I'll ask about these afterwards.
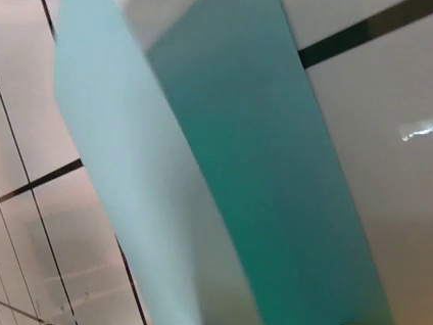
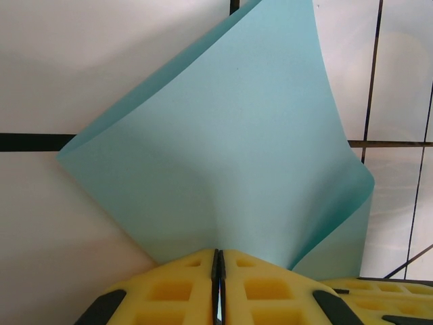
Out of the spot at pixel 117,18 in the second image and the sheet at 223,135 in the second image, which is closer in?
The spot at pixel 117,18 in the second image.
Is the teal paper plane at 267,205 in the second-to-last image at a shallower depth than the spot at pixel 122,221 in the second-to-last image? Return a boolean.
True
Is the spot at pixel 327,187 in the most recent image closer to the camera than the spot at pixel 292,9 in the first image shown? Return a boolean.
False
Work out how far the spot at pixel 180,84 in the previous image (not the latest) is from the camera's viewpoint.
117 mm.
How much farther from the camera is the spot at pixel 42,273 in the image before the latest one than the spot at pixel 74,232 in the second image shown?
215 mm.
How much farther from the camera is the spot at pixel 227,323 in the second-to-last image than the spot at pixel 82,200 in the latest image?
57 mm.
